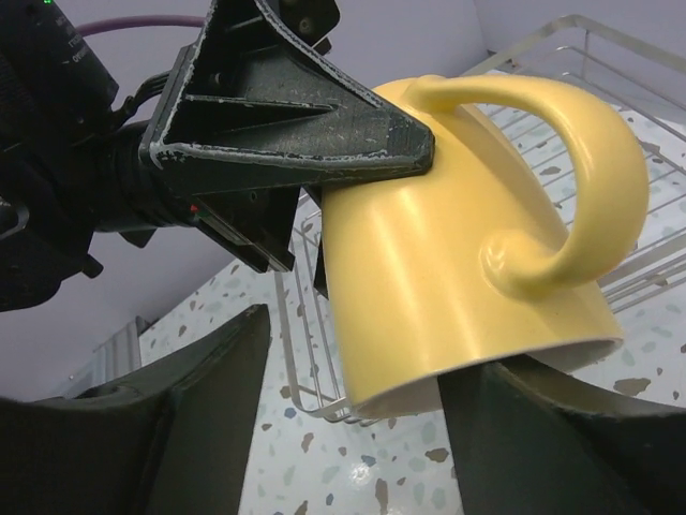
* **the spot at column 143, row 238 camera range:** 9.9 inches
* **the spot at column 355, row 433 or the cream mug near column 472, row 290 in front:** the cream mug near column 472, row 290
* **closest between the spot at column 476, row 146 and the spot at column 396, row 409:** the spot at column 476, row 146
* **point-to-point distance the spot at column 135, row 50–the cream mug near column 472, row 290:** 21.9 inches
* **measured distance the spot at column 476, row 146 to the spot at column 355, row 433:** 13.8 inches
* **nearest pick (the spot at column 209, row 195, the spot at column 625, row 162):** the spot at column 625, row 162
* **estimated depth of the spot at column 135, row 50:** 19.6 inches
